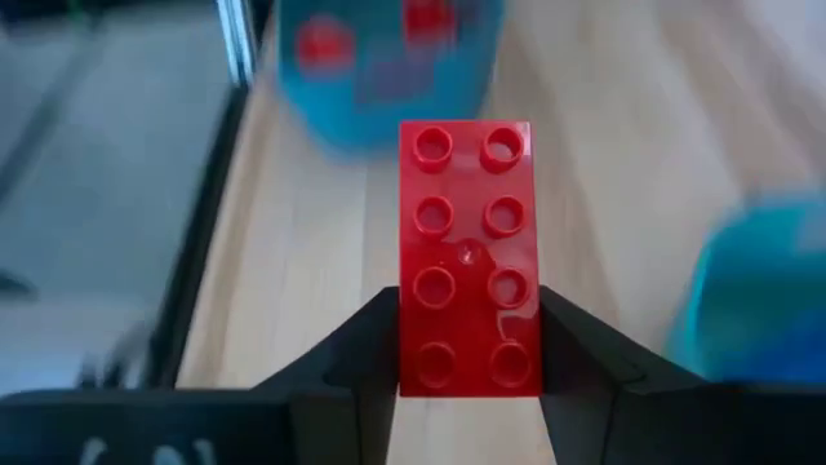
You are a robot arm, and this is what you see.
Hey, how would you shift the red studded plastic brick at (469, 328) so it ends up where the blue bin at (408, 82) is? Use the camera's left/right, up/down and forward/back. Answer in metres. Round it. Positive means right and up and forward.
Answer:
(-0.02, +0.11, +0.15)
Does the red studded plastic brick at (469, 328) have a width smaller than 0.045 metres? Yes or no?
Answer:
yes
